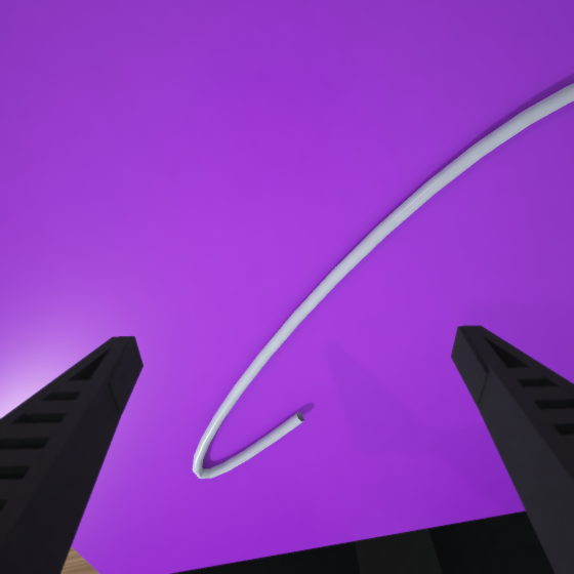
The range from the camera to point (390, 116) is sixteen centimetres.
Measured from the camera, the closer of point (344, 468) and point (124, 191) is point (124, 191).
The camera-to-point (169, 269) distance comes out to twenty centimetres.
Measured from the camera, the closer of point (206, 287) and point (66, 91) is point (66, 91).
